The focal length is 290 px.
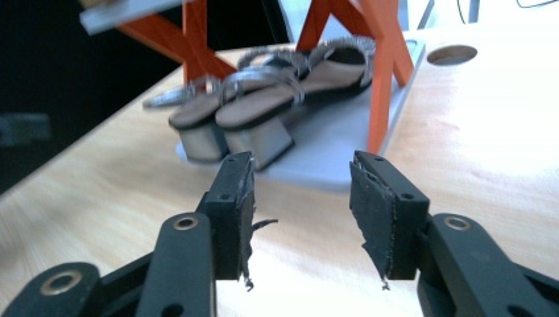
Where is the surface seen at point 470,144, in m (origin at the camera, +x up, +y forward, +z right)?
(0.011, 0.223, 0.151)

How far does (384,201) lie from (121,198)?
0.334 meters

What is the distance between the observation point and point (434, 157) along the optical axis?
0.225 m

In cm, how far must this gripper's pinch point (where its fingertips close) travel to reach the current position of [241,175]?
3.9

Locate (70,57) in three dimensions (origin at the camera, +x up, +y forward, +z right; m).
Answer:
(0.322, 0.902, -0.660)

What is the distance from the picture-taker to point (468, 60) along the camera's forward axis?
1.046 ft

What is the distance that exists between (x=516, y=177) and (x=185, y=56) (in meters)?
0.338

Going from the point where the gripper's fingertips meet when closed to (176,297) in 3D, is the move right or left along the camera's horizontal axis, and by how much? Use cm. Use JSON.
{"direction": "left", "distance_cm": 2.7}

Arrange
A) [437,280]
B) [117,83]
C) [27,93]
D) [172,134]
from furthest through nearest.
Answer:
[117,83]
[27,93]
[172,134]
[437,280]

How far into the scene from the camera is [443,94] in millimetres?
278

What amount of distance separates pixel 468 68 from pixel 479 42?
5.9 cm

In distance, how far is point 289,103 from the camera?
0.828ft

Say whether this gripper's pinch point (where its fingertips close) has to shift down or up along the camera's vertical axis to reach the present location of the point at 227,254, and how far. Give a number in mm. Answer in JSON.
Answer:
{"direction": "down", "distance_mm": 17}

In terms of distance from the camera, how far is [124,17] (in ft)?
0.729

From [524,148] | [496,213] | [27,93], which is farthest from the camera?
[27,93]

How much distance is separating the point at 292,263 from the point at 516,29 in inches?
14.15

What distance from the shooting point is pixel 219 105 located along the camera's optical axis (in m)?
0.275

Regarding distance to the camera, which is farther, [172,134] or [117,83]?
[117,83]

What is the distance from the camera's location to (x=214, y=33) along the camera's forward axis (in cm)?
140.0

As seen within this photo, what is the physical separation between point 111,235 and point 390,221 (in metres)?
0.298

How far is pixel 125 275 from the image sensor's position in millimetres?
63

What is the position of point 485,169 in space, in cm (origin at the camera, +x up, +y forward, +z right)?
(-0.8, 20.2, 14.8)

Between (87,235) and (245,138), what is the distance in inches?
8.17

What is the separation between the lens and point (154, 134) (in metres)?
0.428

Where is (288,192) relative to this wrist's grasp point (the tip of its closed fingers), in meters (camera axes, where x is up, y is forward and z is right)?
(-0.021, 0.138, 0.000)

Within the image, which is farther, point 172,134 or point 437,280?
point 172,134

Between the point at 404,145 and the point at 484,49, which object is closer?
the point at 404,145
